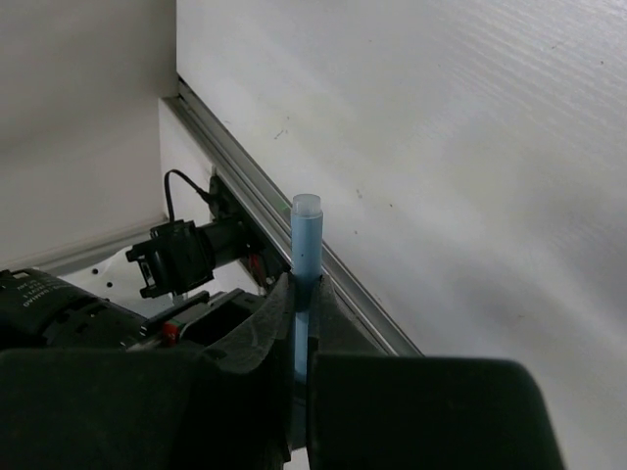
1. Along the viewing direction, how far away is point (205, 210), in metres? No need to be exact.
0.65 metres
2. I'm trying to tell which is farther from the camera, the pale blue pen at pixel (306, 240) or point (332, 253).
Point (332, 253)
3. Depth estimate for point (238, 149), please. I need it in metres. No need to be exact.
0.51 metres
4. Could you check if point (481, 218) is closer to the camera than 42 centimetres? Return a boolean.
True
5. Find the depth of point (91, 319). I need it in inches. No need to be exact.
8 inches
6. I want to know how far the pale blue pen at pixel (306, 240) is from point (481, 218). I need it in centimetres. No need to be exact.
18 centimetres
